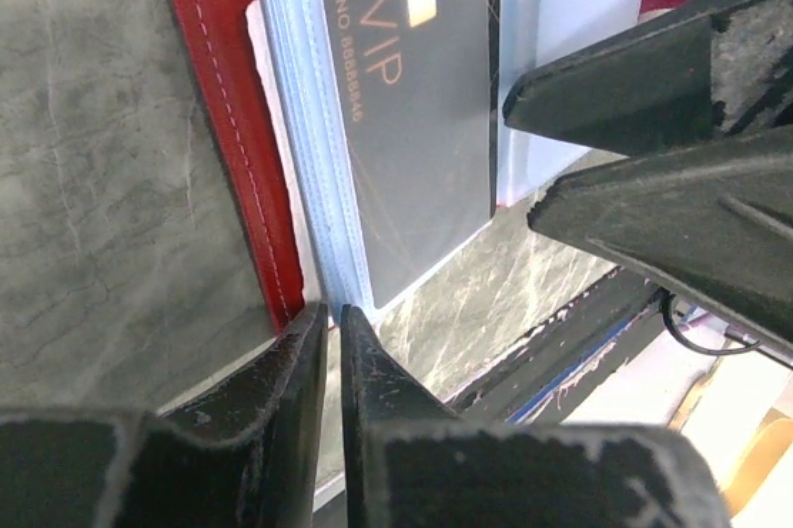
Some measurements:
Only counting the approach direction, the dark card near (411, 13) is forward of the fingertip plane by 30mm.
